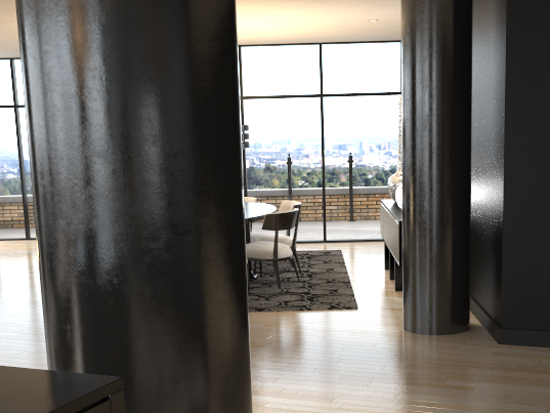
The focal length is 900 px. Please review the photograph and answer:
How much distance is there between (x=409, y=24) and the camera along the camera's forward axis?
7.08 metres

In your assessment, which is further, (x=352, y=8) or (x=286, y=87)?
(x=286, y=87)

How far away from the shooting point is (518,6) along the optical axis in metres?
6.56

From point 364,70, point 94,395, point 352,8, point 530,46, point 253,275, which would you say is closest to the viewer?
point 94,395

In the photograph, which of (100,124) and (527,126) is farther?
(527,126)

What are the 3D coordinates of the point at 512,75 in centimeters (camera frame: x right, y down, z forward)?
(172, -94, 662)

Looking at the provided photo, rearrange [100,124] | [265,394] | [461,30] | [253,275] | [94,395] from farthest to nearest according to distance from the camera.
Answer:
[253,275]
[461,30]
[265,394]
[100,124]
[94,395]

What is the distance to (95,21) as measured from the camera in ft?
11.5

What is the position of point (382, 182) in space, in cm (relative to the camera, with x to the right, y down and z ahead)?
(151, -32, 1274)

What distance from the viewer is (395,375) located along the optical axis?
19.9 ft

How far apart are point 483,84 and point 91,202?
4661mm

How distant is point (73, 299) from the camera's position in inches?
143

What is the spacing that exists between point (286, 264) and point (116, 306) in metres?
7.30

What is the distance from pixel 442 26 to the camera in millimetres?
6946

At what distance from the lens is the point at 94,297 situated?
3.62 metres

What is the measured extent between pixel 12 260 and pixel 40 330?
4462 millimetres

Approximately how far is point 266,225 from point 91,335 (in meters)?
5.67

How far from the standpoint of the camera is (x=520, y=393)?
18.3ft

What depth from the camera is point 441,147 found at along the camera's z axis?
7028 millimetres

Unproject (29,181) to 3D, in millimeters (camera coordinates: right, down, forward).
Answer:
(-3779, -361, 14189)

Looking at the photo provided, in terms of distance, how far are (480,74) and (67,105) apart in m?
4.78

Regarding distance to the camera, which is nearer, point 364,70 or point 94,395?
point 94,395

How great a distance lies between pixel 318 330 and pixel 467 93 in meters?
2.25
